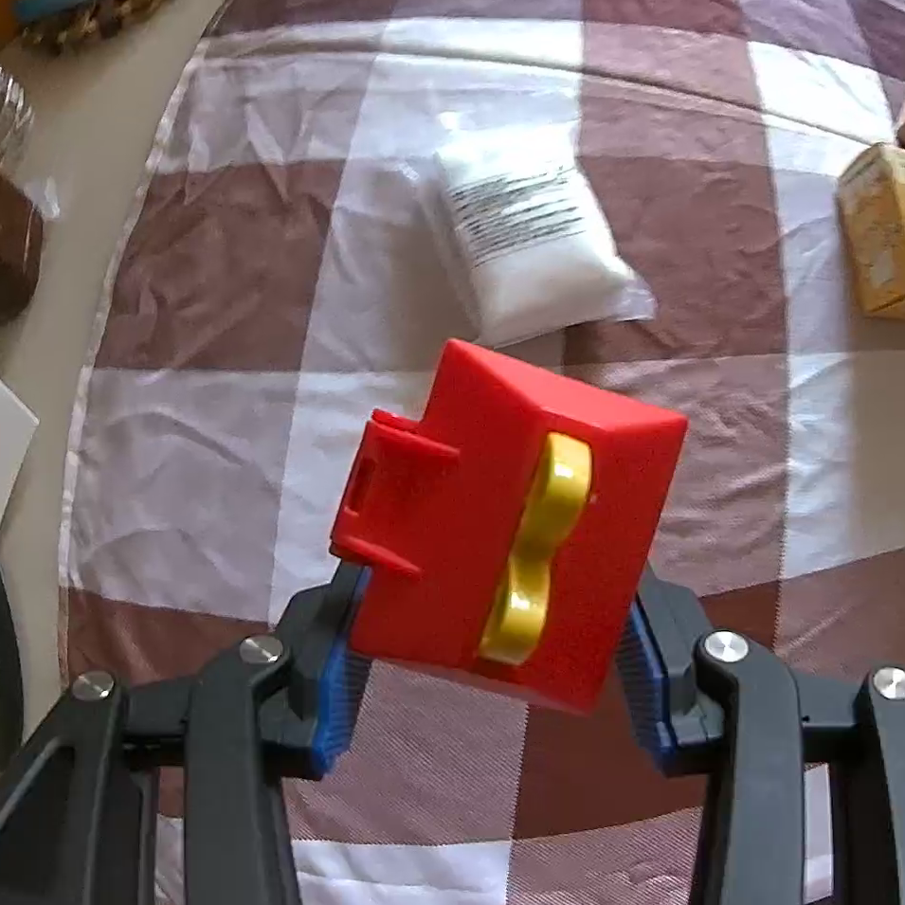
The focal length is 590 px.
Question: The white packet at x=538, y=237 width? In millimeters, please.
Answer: 58 millimeters

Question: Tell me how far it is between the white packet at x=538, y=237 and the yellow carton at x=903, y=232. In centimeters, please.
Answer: 17.8 centimeters

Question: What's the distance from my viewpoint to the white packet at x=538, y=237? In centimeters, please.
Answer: 21.4 centimeters

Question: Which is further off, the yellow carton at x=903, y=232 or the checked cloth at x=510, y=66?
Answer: The checked cloth

